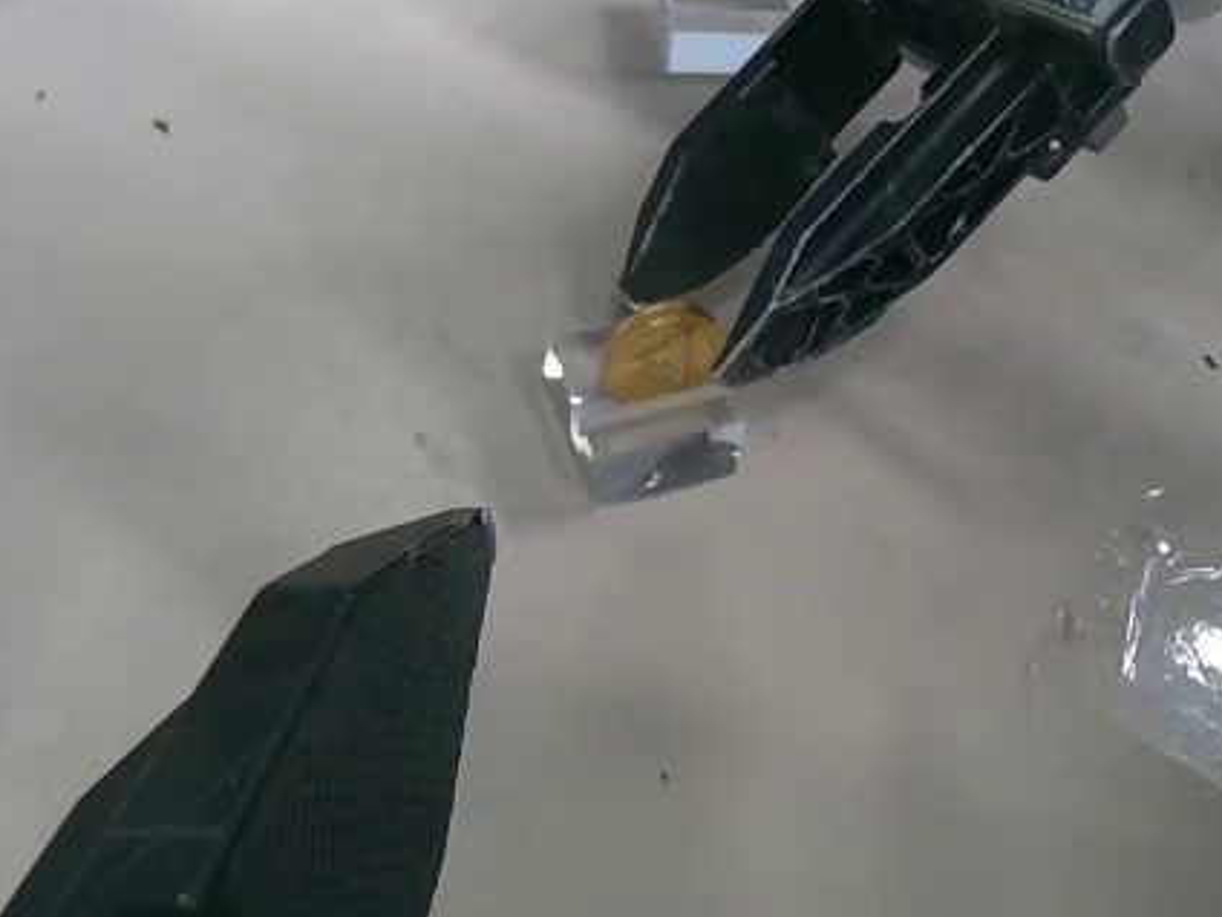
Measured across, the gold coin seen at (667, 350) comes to 1.6 cm.
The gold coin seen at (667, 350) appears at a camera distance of 21.1 cm.
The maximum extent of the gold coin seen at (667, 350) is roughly 2.3 cm.
